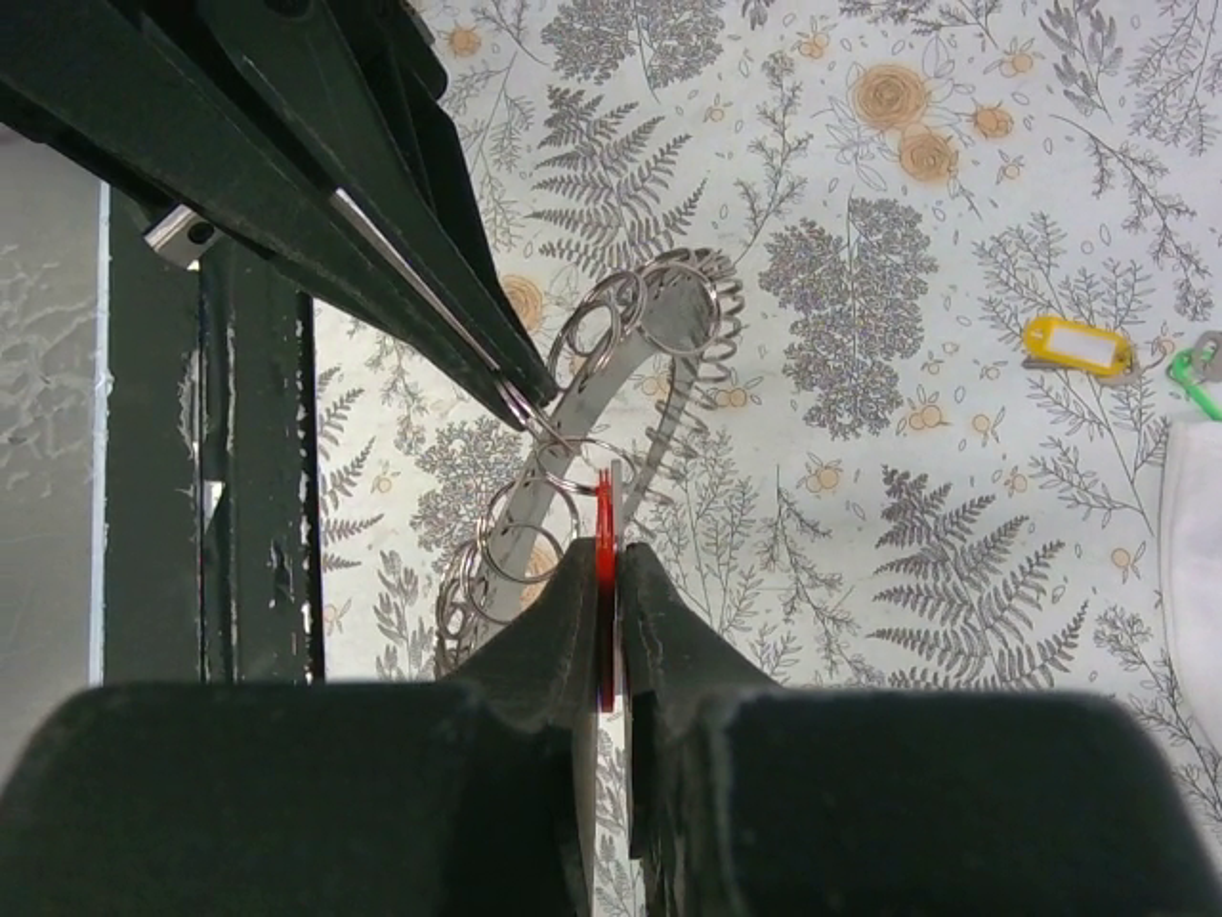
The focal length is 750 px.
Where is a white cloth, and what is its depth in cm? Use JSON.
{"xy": [1190, 524], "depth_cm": 33.8}
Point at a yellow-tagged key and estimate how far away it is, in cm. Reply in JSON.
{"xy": [1062, 342], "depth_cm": 36.5}
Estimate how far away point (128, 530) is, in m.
0.41
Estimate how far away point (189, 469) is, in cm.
41.4
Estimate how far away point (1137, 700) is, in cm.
33.7
